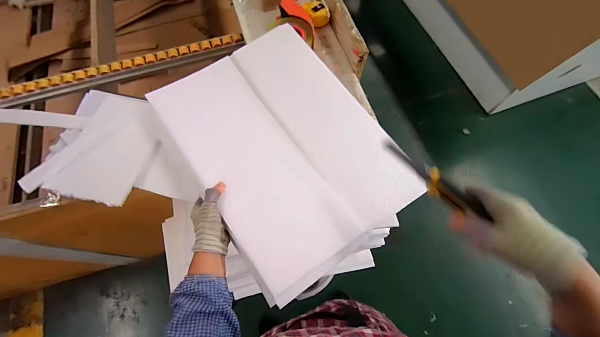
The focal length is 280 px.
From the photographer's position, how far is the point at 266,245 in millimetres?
453

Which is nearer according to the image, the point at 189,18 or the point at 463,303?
the point at 463,303

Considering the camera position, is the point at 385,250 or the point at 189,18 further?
the point at 189,18

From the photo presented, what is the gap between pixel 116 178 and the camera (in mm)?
591

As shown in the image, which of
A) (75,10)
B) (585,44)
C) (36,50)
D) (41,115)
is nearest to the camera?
(41,115)

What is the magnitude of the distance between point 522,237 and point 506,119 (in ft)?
5.854

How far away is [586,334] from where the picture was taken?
26.7 cm

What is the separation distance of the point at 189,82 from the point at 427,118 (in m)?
1.588

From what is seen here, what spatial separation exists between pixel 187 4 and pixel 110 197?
58.25 inches

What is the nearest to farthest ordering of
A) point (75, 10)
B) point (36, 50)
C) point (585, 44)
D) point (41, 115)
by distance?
1. point (41, 115)
2. point (585, 44)
3. point (36, 50)
4. point (75, 10)

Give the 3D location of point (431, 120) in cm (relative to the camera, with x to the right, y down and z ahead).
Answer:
(84.7, -30.7, 178.3)

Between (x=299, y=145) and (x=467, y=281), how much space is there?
117.5 cm

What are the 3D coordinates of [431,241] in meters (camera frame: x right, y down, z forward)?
(0.635, 0.356, 1.341)

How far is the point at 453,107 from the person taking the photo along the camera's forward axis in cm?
174.8

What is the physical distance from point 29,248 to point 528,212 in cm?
146.6

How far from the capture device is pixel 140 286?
1329mm

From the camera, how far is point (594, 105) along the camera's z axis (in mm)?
1598

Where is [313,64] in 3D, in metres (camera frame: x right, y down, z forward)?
(0.030, -0.231, 0.617)

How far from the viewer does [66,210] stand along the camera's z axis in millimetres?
759

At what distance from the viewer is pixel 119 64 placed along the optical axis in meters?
0.739

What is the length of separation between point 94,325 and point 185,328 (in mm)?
1254

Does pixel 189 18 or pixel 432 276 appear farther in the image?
pixel 189 18

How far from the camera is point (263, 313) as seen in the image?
1222mm
